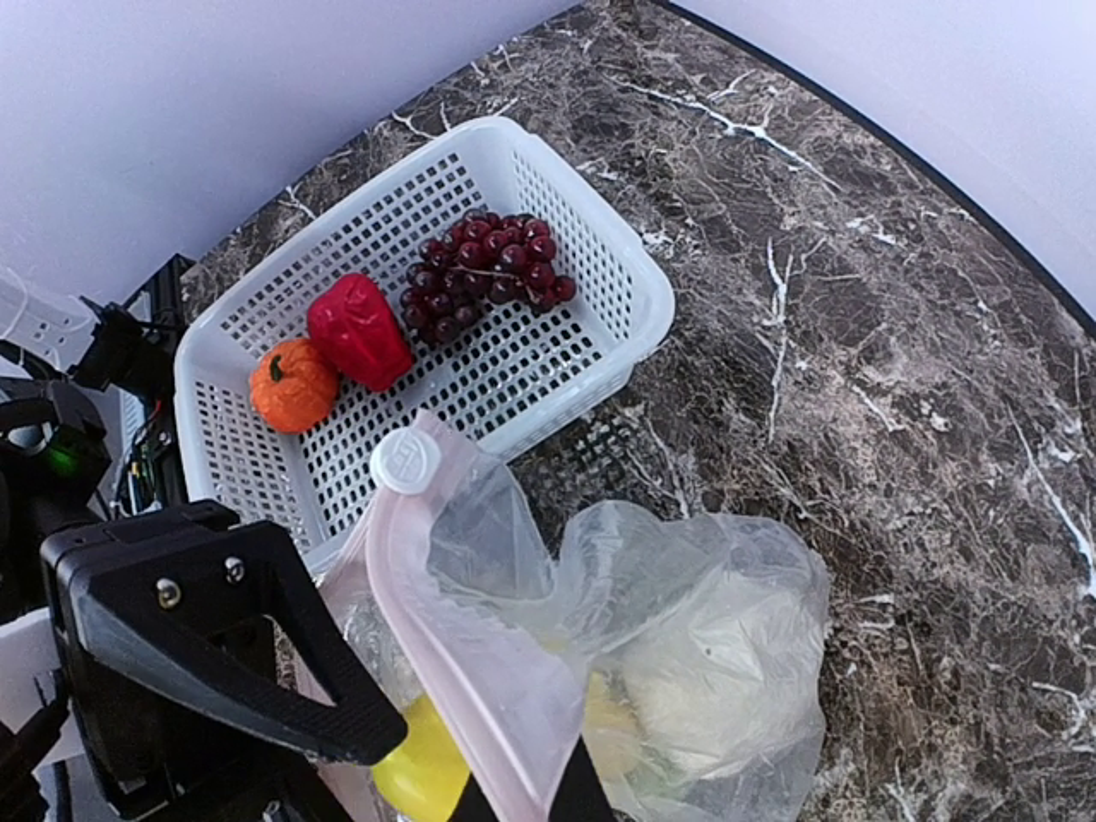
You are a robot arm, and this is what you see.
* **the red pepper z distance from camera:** 44 cm.
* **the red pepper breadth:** 6 cm.
